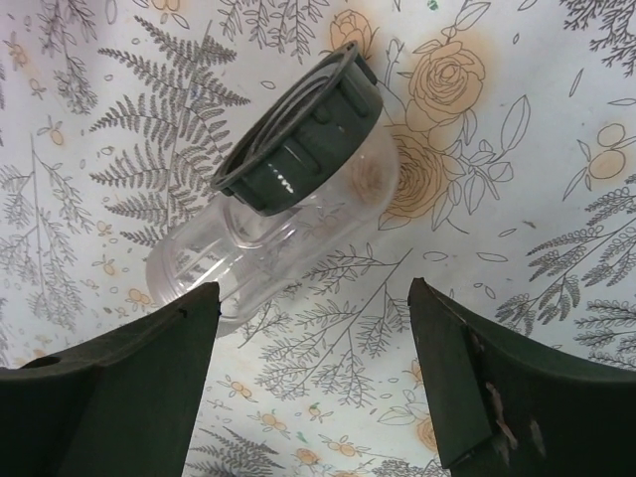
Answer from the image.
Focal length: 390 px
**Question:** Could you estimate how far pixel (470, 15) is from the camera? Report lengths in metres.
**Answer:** approx. 0.134 metres

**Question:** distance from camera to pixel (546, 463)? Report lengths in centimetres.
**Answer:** approx. 6.5 centimetres

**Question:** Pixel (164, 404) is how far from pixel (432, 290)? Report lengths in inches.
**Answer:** approx. 3.5 inches

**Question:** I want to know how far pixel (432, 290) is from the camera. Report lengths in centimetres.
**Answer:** approx. 13.3 centimetres

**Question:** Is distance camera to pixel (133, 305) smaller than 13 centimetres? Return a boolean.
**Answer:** false

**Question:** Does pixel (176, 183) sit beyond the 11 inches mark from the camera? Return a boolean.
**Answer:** false

